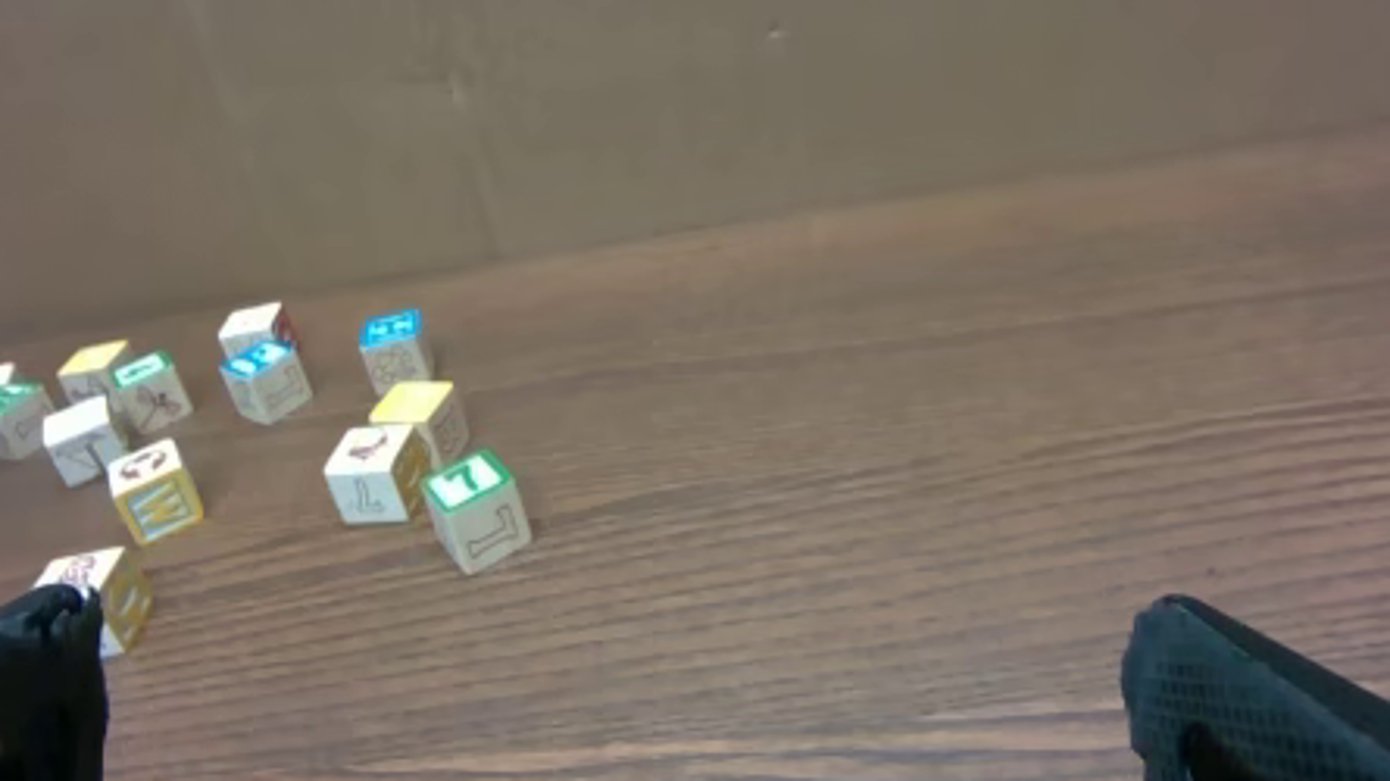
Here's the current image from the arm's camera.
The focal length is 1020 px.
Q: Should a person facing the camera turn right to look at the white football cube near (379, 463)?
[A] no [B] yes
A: B
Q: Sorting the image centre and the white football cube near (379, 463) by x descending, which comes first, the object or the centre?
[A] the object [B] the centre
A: B
